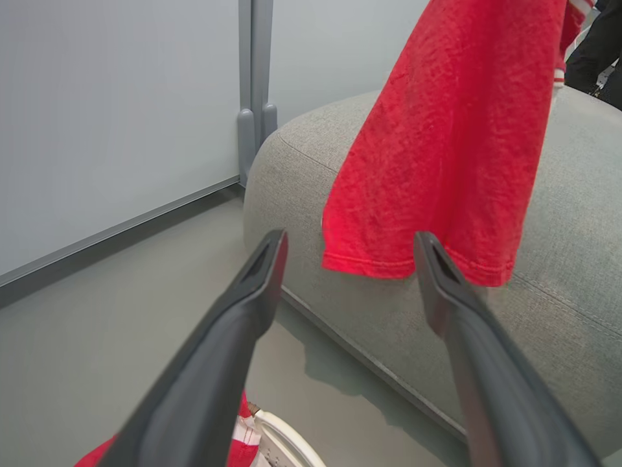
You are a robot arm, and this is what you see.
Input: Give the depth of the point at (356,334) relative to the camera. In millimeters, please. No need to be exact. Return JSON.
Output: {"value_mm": 413}
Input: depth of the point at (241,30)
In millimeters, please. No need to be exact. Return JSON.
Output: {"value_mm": 578}
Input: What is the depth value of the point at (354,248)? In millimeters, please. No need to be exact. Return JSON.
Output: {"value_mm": 320}
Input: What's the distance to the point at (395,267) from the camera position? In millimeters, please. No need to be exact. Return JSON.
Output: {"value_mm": 305}
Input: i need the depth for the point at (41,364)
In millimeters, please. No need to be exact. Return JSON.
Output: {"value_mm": 478}
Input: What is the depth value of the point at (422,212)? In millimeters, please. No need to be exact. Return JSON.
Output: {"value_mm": 283}
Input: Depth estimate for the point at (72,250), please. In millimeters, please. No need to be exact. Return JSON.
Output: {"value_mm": 563}
